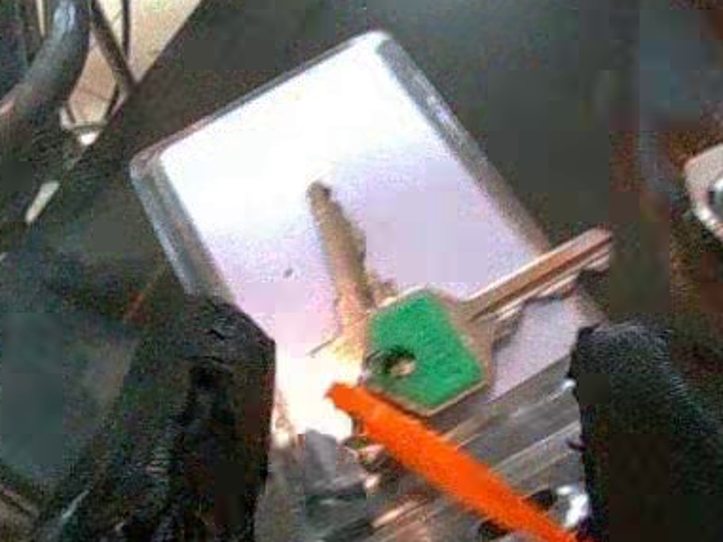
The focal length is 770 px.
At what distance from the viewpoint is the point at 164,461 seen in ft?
0.220

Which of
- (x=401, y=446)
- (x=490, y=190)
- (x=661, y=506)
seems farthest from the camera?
(x=490, y=190)

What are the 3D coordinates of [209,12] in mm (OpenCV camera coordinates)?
(-38, -64, 190)

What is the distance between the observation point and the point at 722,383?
78 millimetres

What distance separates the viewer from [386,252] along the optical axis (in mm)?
145

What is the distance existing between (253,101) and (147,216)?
0.112ft

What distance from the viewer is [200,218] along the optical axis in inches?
6.27

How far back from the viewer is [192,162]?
0.543ft

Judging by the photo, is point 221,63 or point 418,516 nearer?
point 418,516

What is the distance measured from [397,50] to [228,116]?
40 mm

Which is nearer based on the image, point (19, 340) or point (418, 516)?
point (418, 516)

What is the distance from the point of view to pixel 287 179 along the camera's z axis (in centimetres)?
15.8

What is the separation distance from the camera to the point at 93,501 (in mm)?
65

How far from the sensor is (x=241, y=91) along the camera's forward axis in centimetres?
17.7

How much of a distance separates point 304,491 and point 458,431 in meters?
0.028

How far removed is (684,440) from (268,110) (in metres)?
0.119

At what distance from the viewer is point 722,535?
6.8cm

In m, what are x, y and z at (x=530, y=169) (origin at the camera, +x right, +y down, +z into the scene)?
(0.034, -0.020, 0.153)

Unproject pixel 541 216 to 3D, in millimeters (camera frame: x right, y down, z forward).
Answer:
(34, -10, 147)

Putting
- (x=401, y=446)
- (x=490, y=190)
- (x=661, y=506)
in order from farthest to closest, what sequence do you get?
(x=490, y=190)
(x=401, y=446)
(x=661, y=506)

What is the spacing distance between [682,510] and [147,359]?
0.190 ft

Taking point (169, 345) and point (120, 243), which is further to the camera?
point (120, 243)

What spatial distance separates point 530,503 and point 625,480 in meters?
0.036
